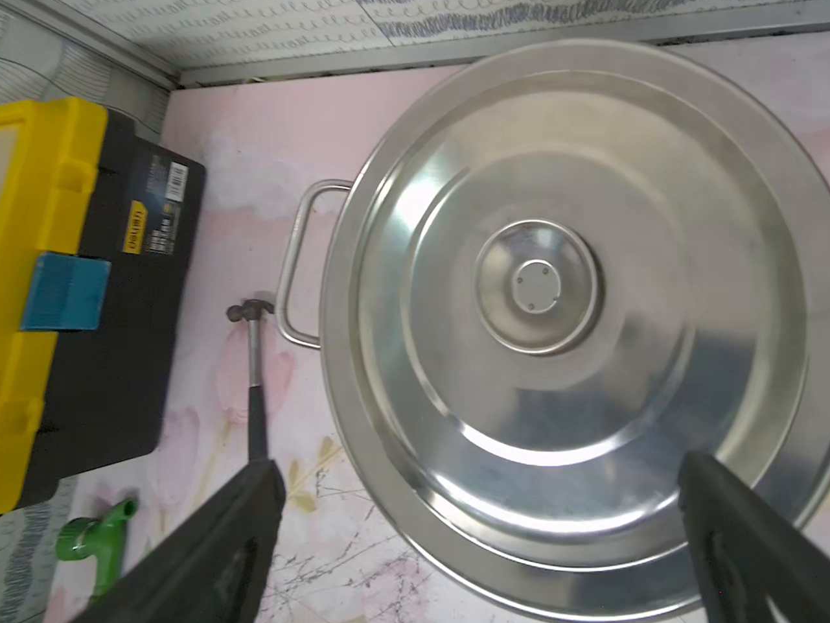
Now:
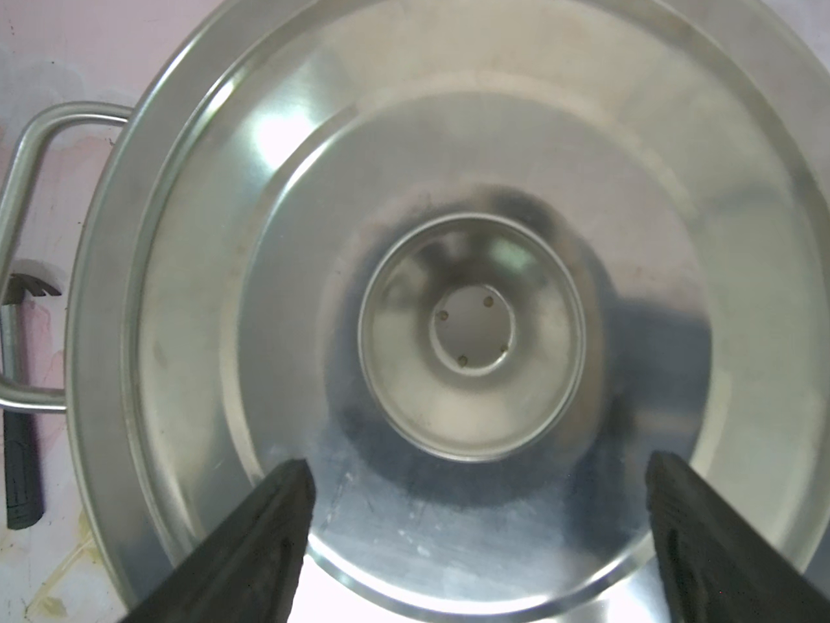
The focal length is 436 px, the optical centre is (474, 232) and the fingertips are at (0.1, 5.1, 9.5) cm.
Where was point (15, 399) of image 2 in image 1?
[300, 339]
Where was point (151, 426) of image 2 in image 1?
[364, 352]
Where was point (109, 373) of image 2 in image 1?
[342, 325]
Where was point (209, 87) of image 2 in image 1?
[391, 165]
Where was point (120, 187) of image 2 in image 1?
[347, 223]
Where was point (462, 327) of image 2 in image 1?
[530, 286]
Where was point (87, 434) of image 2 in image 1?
[330, 359]
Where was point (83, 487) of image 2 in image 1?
[328, 393]
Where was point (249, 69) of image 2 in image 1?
[411, 153]
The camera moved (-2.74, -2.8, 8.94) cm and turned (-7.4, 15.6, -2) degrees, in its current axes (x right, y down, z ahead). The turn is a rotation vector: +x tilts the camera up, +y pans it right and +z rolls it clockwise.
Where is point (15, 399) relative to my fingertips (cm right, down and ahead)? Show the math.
In image 1: (300, 339)
Lens distortion: small
With the camera's turn undone = (300, 339) rotated by (7.4, -15.6, 2) degrees = (145, 284)
Parallax in x = 145 − 15 = 130 px
Pixels from centre = 145 − 474 = -329 px
Depth = (focal length × move right − pixels from centre × move ahead) ÷ parallax = (436 × (-2.74) − (-329) × 8.94) ÷ 130 = (-1194.64 − (-2941.26)) ÷ 130 = 1746.62 ÷ 130 = 13.4 cm
Right of the camera ≈ -14.1 cm
Down from the camera ≈ 4.8 cm
From the fingertips = (right, down, depth) − fingertips = (-14.1, 4.8, 13.4) − (0.1, 5.1, 9.5) = (-14.2, -0.3, 3.9) cm
Between the fingers? no
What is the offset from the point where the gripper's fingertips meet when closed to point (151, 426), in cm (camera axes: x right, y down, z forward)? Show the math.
In image 1: (364, 352)
Lens distortion: small
With the camera's turn undone = (364, 352) rotated by (7.4, -15.6, 2) degrees = (226, 297)
Parallax in y = 297 − 426 = -129 px
Pixels from centre = 297 − 232 = 65 px
Depth = (focal length × move down − pixels from centre × move ahead) ÷ parallax = (436 × (-2.8) − 65 × 8.94) ÷ (-129) = (-1220.8 − 581.1) ÷ (-129) = -1801.9 ÷ (-129) = 14.0 cm
Right of the camera ≈ -10.4 cm
Down from the camera ≈ 5.8 cm
From the fingertips = (right, down, depth) − fingertips = (-10.4, 5.8, 14.0) − (0.1, 5.1, 9.5) = (-10.5, 0.7, 4.5) cm
Between the fingers? no
